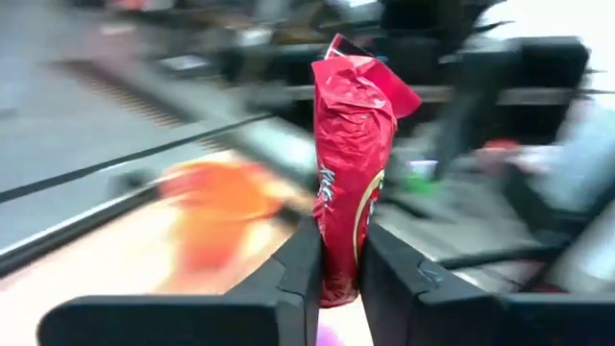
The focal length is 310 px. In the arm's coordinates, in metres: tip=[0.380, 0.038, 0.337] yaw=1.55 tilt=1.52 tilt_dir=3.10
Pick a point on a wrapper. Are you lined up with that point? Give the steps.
Wrapper: pixel (351, 114)
Where the gripper would land if it went straight down: (338, 230)
Offset right in the image ~ -0.016 m (measured parallel to the ground, though from here the point appears right of the landing spot)
Offset up in the image ~ -0.010 m (measured parallel to the ground, though from here the point appears above the landing spot)
Image right, in the arm's axes = (cos(yaw), sin(yaw)) = (cos(1.55), sin(1.55)) = (0.021, 1.000)
Image up, in the arm's axes = (-sin(yaw), cos(yaw)) = (-1.000, 0.021)
Move = offset right * image right + offset up * image up = -0.016 * (0.021, 1.000) + (-0.010) * (-1.000, 0.021) = (0.010, -0.016) m
Target = tip + move = (0.380, 0.038) + (0.010, -0.016) = (0.390, 0.022) m
Distance to move = sqrt(0.010**2 + (-0.016)**2) = 0.019 m
Lined up (within 0.02 m)? 0.019 < 0.02, so yes
